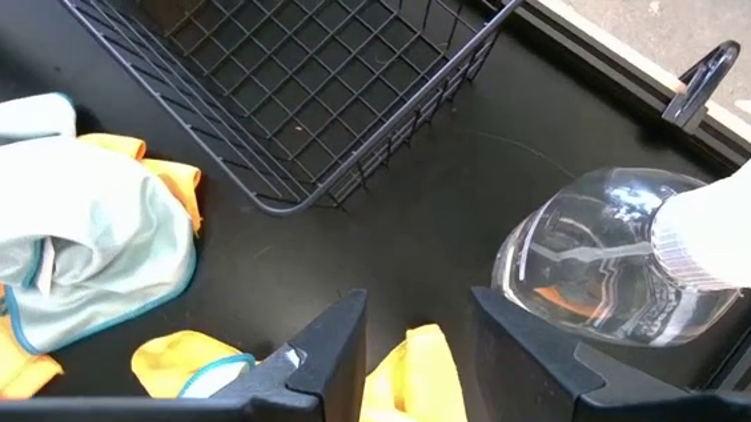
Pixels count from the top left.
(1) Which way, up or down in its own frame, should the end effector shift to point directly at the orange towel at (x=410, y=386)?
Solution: You'd move down.
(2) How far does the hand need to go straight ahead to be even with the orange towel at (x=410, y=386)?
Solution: 6.2 in or so.
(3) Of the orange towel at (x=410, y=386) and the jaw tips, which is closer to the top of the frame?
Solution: The jaw tips are nearer the top of the frame than the orange towel at (x=410, y=386).
